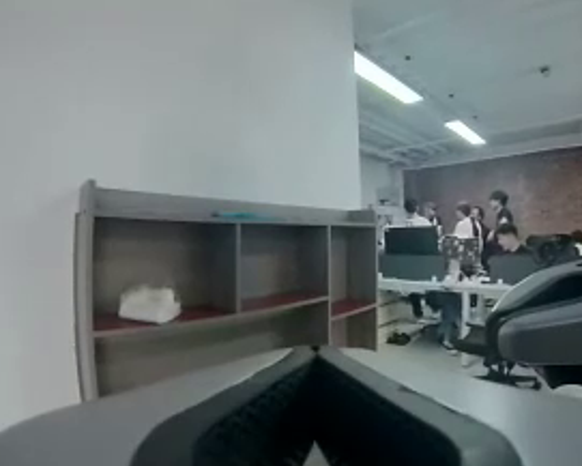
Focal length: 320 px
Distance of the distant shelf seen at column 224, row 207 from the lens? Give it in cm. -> The depth is 84.8 cm.
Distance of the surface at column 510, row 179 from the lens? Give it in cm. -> The depth is 457.8 cm.
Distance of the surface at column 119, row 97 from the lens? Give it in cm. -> The depth is 66.1 cm.
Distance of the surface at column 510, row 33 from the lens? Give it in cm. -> The depth is 213.4 cm.
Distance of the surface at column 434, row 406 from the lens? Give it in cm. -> The depth is 7.0 cm.
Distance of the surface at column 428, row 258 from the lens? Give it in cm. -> The depth is 304.6 cm.
